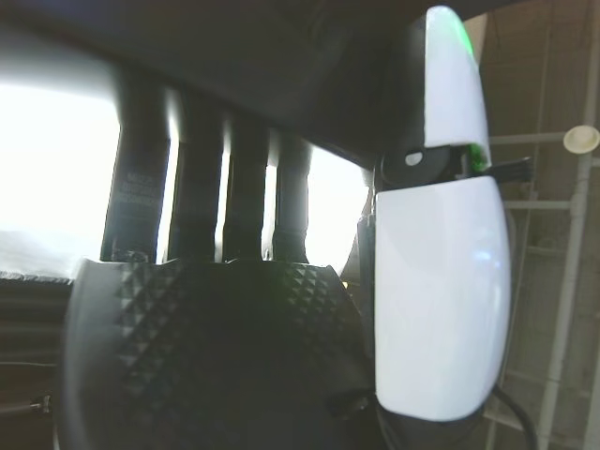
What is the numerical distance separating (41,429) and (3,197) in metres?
0.354

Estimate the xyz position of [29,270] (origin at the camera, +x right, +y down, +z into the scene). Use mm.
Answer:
(-273, 23, 295)

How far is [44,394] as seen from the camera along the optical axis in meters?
0.408

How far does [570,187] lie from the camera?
1764 mm

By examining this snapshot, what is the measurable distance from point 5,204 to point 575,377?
2.285 metres

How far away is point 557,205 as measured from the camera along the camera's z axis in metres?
1.775

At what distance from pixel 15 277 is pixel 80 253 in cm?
5.8

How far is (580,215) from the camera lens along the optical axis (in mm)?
1675

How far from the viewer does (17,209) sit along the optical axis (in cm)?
25.8

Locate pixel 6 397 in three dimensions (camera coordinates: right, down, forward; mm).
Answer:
(-383, 189, 375)

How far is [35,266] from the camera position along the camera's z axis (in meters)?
0.296

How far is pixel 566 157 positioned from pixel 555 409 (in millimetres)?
1423

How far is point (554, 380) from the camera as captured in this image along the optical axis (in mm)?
1521

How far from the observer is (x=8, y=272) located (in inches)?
11.12

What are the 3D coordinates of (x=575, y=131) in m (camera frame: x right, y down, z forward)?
(1.538, -0.671, 1.753)

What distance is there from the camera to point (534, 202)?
1880 millimetres
